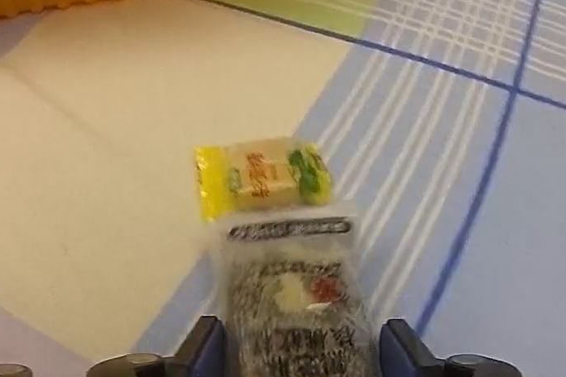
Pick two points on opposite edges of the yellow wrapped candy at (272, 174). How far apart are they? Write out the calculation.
Actual span ≈ 4.5 cm
Edge pixels: (197, 185), (326, 167)
Span in the image = √((326 − 197)² + (185 − 167)²) = 130 px
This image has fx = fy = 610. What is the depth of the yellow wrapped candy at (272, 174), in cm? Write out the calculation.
Distance from the camera = focal length × actual span ÷ span in the image = 610 × 4.5 ÷ 130 = 21.1 cm
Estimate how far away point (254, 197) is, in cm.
19.8
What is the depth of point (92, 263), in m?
0.19
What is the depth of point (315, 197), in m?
0.20
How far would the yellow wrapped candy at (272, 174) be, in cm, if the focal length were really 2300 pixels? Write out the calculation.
Distance from the camera = focal length × actual span ÷ span in the image = 2300 × 4.5 ÷ 130 = 79.6 cm
